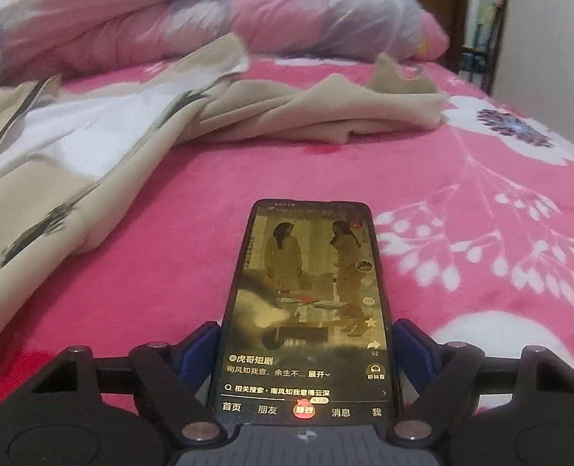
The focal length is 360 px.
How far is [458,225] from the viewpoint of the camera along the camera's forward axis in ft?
0.72

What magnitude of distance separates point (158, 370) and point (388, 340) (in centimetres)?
7.4

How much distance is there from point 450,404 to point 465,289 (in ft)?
0.41

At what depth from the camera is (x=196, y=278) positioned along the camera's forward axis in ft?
0.60

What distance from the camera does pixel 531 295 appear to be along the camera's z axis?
0.538 feet

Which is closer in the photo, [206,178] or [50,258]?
[50,258]

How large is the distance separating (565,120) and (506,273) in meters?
1.43

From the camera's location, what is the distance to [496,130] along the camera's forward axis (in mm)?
407

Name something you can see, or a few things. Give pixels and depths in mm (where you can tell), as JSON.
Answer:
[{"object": "beige sleeve", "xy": [335, 111], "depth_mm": 317}, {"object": "floral sheet", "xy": [529, 223], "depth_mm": 222}, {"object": "lit phone", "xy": [311, 286]}]

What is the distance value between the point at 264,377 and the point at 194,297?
0.260 feet

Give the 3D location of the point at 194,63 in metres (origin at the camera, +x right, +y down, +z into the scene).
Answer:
(-0.144, -0.258, 0.496)

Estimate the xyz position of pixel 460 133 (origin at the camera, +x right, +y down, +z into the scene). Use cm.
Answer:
(20.1, -11.9, 37.7)

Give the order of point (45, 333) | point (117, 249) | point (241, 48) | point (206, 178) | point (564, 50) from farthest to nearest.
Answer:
point (564, 50), point (241, 48), point (206, 178), point (117, 249), point (45, 333)

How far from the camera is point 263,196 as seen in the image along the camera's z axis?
0.819 ft

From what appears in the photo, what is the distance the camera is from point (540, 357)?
73 millimetres

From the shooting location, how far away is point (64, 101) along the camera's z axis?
0.48 meters

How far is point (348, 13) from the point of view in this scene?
2.051 ft

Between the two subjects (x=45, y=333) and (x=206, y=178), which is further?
(x=206, y=178)
